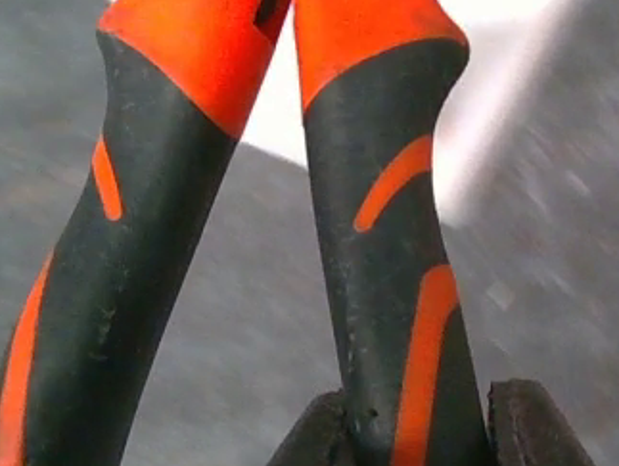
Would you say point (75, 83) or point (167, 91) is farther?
point (75, 83)

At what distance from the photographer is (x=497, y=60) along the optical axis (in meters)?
0.26

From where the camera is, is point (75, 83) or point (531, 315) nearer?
point (531, 315)

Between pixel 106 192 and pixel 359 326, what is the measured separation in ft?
0.10

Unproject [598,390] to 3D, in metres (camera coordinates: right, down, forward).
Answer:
(0.086, 0.047, 0.216)

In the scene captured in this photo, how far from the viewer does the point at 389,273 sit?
0.233 ft

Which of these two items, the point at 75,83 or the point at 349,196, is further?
the point at 75,83

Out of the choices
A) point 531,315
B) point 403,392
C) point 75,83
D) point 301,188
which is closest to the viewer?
point 403,392

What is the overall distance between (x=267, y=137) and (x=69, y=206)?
95 millimetres

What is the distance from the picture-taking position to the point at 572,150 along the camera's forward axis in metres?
0.25

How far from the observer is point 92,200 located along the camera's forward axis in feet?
0.26

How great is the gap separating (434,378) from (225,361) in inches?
8.02

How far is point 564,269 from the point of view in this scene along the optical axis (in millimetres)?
234

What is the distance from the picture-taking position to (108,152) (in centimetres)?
8.0

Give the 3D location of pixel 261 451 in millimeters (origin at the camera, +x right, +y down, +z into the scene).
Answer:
(-15, 70, 250)

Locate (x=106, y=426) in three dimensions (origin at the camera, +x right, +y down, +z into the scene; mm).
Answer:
(-20, 19, 78)

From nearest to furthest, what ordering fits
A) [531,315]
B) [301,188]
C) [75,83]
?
[531,315]
[301,188]
[75,83]

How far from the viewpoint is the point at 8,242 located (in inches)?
13.05

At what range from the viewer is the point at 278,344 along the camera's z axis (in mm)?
263

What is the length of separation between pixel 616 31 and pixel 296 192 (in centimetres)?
13.5

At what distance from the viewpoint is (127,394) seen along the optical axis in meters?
0.08
